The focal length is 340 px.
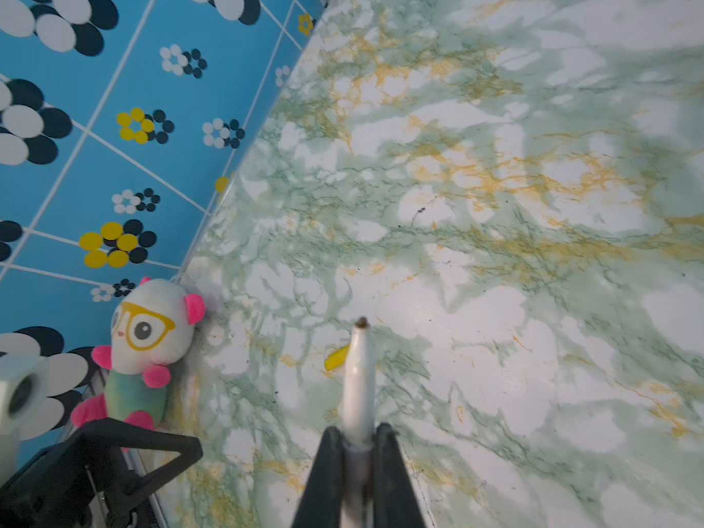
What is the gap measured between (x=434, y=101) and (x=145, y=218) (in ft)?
1.468

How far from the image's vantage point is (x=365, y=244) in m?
0.367

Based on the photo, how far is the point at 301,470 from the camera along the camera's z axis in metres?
0.340

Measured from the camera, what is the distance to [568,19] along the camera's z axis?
0.318m

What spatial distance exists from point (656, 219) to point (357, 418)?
10.90 inches

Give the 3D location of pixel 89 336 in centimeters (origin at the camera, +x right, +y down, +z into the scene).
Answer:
(-41.8, 10.6, 53.7)

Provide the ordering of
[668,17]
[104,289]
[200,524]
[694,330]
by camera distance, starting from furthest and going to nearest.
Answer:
[104,289] > [200,524] > [668,17] > [694,330]

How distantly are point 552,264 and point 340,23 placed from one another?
16.89 inches

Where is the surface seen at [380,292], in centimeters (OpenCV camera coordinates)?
(2.8, 2.5, 34.5)

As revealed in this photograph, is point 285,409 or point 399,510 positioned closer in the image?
point 399,510

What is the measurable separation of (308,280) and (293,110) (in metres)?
0.248

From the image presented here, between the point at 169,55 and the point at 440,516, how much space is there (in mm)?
576

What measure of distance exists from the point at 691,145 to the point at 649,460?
205 mm

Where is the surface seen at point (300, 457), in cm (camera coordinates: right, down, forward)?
(-5.1, 17.7, 34.4)

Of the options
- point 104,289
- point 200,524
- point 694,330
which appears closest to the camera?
point 694,330

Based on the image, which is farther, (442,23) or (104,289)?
(104,289)

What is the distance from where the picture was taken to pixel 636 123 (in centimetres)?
27.0

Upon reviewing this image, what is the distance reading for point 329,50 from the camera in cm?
48.5

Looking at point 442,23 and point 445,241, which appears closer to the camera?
point 445,241

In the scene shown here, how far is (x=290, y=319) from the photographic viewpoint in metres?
0.394

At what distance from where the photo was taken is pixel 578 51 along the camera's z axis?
0.306 m

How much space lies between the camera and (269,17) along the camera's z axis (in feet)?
1.702

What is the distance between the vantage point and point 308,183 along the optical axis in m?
0.435
